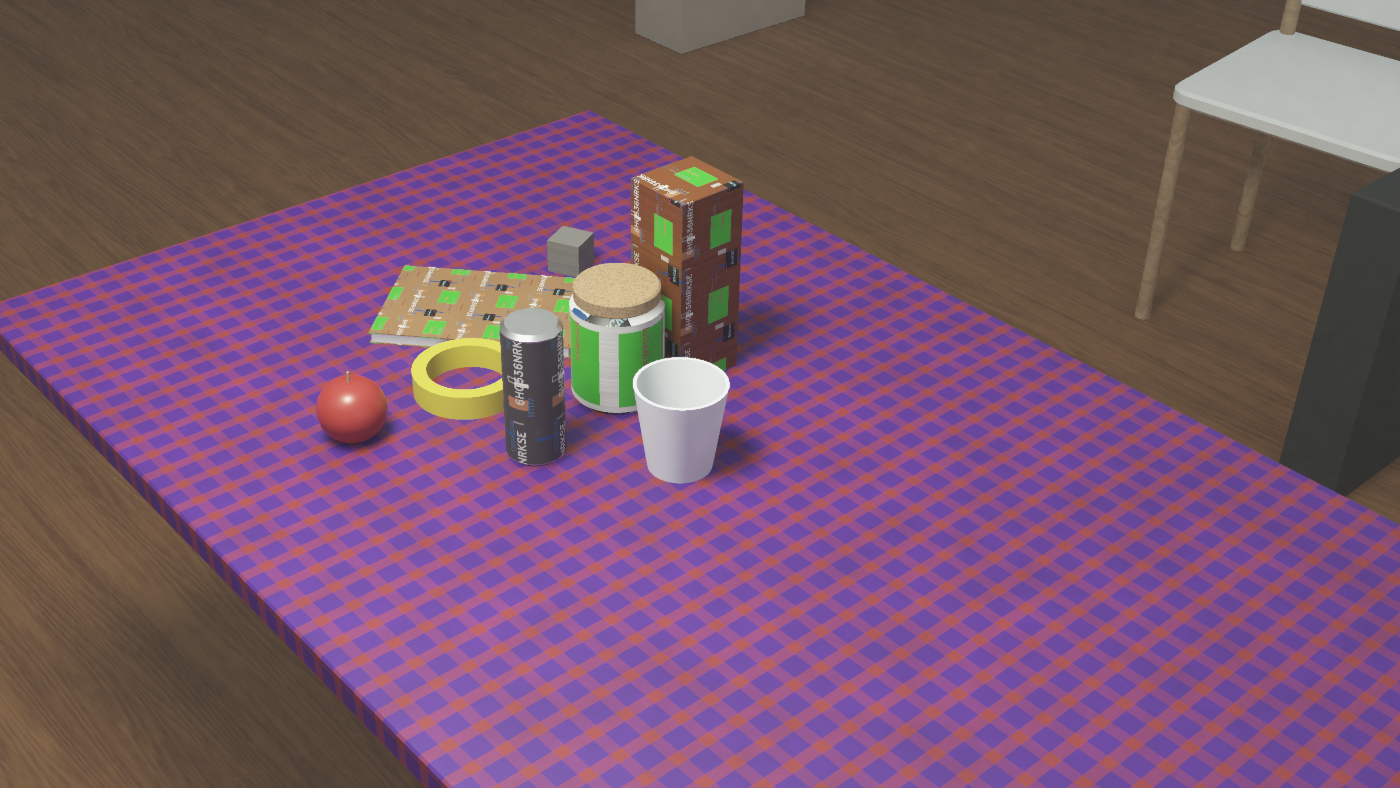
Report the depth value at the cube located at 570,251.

1.68m

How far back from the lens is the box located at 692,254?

1.45m

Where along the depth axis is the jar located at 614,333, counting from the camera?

1.43m

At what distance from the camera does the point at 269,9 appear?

4.32m

